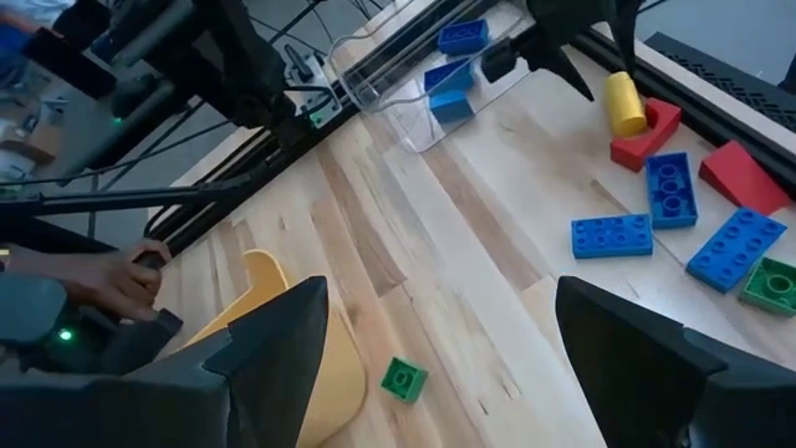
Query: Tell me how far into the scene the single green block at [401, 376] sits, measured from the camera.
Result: Its depth is about 390 mm.
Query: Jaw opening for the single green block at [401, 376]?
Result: 38 mm wide.
